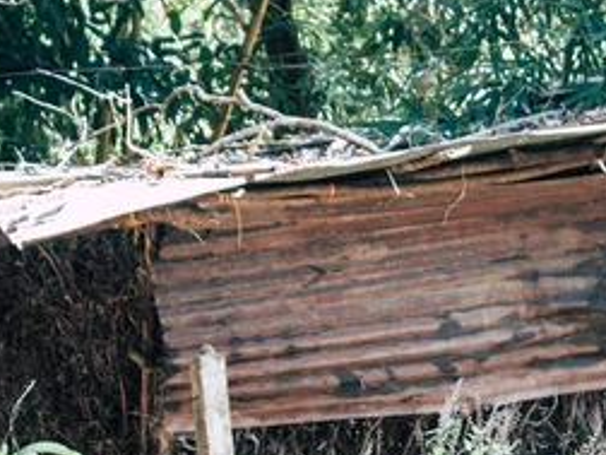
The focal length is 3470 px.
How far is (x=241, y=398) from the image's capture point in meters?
12.0

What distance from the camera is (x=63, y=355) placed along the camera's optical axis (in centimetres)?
1257

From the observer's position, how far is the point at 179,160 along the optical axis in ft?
46.3

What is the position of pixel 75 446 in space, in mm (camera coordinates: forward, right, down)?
(12396, -809, 779)

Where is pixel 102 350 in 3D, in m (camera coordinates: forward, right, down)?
(12.30, -0.71, 0.43)

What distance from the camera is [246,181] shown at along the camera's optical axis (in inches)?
434

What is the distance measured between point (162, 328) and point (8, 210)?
1.21 metres

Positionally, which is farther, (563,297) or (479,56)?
(479,56)

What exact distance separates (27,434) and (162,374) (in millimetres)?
1268

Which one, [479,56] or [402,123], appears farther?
[479,56]

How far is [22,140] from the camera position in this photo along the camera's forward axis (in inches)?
809

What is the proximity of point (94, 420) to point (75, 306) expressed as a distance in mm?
425

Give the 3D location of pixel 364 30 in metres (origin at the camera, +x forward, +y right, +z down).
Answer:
(22.02, 0.39, -1.25)

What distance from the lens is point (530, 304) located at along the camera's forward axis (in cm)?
1239

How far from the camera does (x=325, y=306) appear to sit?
12.2 m

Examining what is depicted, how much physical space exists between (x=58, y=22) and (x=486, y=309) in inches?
294

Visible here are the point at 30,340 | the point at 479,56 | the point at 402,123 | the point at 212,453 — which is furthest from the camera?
the point at 479,56

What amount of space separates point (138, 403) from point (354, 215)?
100 centimetres

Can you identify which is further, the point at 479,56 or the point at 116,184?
the point at 479,56

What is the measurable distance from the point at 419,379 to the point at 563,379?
0.56 meters

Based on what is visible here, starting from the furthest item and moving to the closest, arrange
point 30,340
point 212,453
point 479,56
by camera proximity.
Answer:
1. point 479,56
2. point 30,340
3. point 212,453

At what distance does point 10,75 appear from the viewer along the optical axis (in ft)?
64.9

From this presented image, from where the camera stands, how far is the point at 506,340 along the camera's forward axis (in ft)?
40.4
